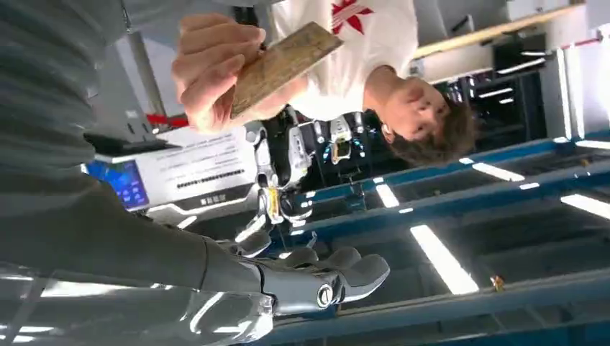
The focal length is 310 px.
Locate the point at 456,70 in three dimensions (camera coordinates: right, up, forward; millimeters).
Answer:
(1317, 916, 2691)

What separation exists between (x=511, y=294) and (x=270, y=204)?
173.3 centimetres

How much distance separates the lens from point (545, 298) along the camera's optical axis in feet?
6.621

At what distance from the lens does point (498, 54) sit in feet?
8.488

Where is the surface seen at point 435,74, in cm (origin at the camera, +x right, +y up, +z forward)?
(115.6, 89.4, 274.4)

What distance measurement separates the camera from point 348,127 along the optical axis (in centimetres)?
430.9

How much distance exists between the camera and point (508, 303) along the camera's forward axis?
2.075 meters

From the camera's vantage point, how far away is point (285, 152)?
202.4 cm

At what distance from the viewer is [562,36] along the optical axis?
7.755 feet

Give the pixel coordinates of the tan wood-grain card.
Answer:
(283, 61)

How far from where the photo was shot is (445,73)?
2.720m

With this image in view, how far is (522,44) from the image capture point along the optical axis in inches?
98.41
